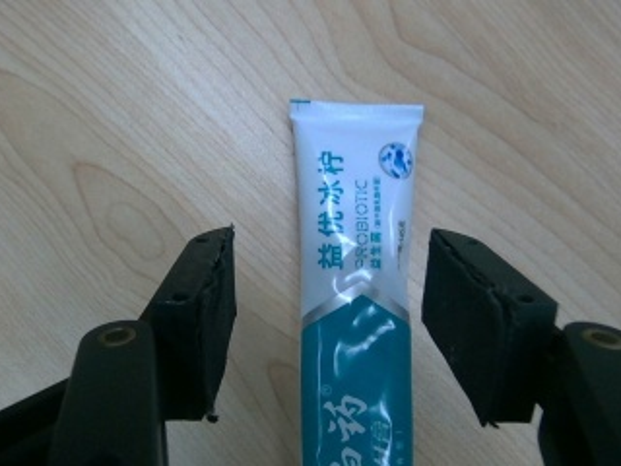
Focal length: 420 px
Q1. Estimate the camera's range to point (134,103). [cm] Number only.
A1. 14.9

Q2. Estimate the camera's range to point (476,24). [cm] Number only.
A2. 16.0

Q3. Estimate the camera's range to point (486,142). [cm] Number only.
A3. 15.6

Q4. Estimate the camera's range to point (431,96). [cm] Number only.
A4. 15.6

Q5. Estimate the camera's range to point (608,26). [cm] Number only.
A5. 16.3

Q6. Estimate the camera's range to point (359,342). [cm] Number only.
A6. 12.8

